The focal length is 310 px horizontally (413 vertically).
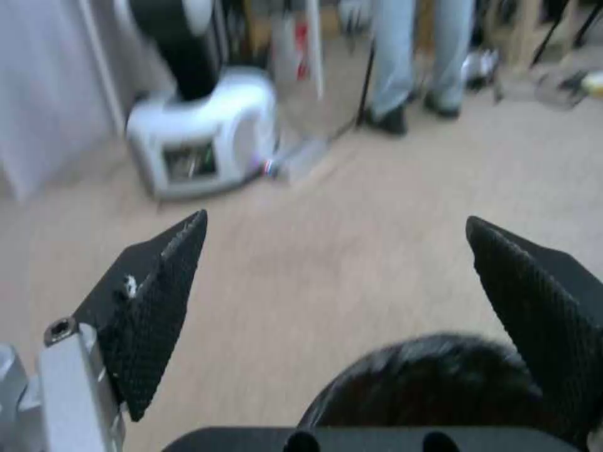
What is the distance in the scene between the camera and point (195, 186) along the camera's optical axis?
3.421 feet

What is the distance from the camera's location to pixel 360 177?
3.371 feet

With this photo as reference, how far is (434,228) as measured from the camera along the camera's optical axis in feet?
2.576

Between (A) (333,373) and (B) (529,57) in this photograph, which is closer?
(A) (333,373)

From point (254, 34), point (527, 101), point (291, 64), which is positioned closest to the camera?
point (527, 101)

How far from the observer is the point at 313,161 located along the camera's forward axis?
1141mm

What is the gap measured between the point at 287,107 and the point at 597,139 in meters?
1.305

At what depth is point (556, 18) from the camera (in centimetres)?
158.7

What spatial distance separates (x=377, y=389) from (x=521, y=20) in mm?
1955

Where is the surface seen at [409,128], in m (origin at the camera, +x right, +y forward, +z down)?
(0.464, 1.285, -0.317)

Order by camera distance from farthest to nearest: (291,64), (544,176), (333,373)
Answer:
(291,64) → (544,176) → (333,373)

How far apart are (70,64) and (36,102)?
0.271 metres

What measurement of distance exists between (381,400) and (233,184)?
2.989 feet

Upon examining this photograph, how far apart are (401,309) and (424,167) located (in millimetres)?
530

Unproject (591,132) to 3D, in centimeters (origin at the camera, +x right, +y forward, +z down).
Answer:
(101.3, 105.1, -25.0)

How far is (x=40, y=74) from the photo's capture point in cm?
142.4

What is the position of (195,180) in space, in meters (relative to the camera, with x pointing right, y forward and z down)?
(-0.353, 1.036, -0.122)

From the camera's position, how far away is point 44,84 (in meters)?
1.445

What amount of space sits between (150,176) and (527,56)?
6.321ft

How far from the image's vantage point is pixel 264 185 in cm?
107.6

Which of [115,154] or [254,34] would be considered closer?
[115,154]

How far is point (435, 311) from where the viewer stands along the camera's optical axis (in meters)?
0.603

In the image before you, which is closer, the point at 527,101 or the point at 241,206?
the point at 241,206
